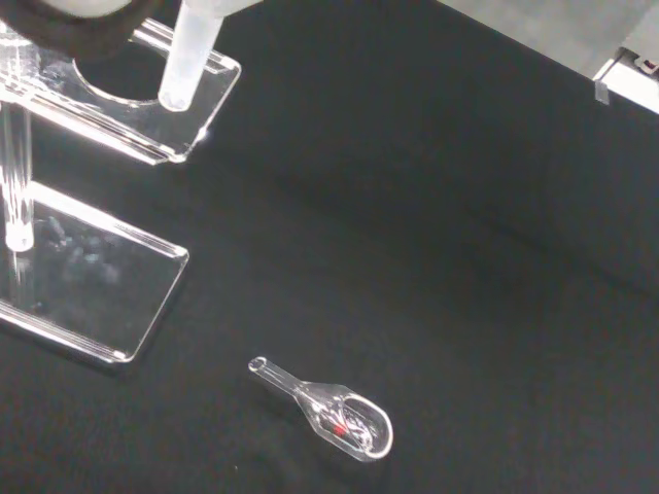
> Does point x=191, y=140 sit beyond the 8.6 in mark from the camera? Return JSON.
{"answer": true}
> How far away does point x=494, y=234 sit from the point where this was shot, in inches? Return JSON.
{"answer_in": 23.1}
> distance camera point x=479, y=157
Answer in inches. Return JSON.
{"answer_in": 25.4}
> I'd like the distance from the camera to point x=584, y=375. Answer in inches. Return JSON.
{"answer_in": 20.7}
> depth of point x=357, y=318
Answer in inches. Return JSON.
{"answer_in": 18.9}
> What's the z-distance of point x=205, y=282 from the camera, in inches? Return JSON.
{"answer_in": 17.8}
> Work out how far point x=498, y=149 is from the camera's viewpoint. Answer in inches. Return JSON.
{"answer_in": 26.1}
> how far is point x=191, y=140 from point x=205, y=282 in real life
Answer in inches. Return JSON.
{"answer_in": 7.6}
